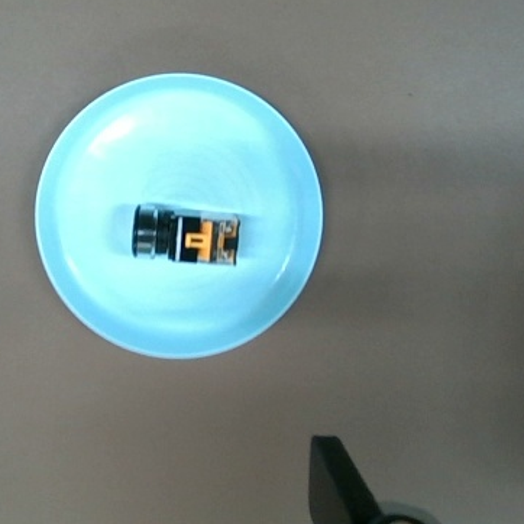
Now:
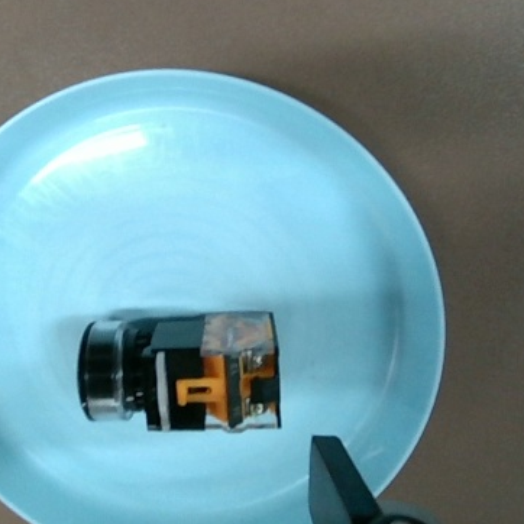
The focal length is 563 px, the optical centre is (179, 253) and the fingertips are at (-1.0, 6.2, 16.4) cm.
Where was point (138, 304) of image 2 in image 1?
[161, 201]
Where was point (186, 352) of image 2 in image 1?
[193, 218]
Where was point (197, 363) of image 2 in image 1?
[198, 225]
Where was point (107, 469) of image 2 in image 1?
[138, 289]
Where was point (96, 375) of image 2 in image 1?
[143, 231]
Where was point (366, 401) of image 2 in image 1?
[281, 259]
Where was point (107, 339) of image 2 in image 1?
[149, 213]
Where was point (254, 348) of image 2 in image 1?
[227, 220]
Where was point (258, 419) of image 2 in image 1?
[224, 260]
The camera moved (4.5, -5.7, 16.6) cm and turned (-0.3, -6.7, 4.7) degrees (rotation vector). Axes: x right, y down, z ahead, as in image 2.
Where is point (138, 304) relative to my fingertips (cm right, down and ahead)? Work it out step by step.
In image 1: (161, 201)
Lens distortion: small
Without the rotation = (161, 201) rotated by (0.3, 6.7, -4.7) degrees = (223, 197)
Shift in y = 197 − 304 = -107 px
Pixels from centre = 197 − 253 = -56 px
Depth = (focal length × move down − pixels from centre × move ahead) ÷ shift = (563 × (-5.7) − (-56) × 16.6) ÷ (-107) = (-3209.1 − (-929.6)) ÷ (-107) = -2279.5 ÷ (-107) = 21.3 cm
Right of the camera = (x − centre x) × depth ÷ focal length = (138 − 179) × 21.3 ÷ 563 = -1.6 cm
Down from the camera = (y − centre y) × depth ÷ focal length = (304 − 253) × 21.3 ÷ 563 = 1.9 cm
Offset = (right, down, depth) − fingertips = (-1.6, 1.9, 21.3) − (-1.0, 6.2, 16.4) = (-0.6, -4.3, 4.9) cm
Between the fingers? no
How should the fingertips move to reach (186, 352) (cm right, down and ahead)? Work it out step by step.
In image 1: (193, 218)
Lens distortion: small
Without the rotation = (193, 218) rotated by (0.3, 6.7, -4.7) degrees = (256, 211)
Shift in y = 211 − 352 = -141 px
Pixels from centre = 211 − 253 = -42 px
Depth = (focal length × move down − pixels from centre × move ahead) ÷ shift = (563 × (-5.7) − (-42) × 16.6) ÷ (-141) = (-3209.1 − (-697.2)) ÷ (-141) = -2511.9 ÷ (-141) = 17.8 cm
Right of the camera = (x − centre x) × depth ÷ focal length = (186 − 179) × 17.8 ÷ 563 = 0.2 cm
Down from the camera = (y − centre y) × depth ÷ focal length = (352 − 253) × 17.8 ÷ 563 = 3.1 cm
Offset = (right, down, depth) − fingertips = (0.2, 3.1, 17.8) − (-1.0, 6.2, 16.4) = (1.2, -3.1, 1.4) cm
Between the fingers? no
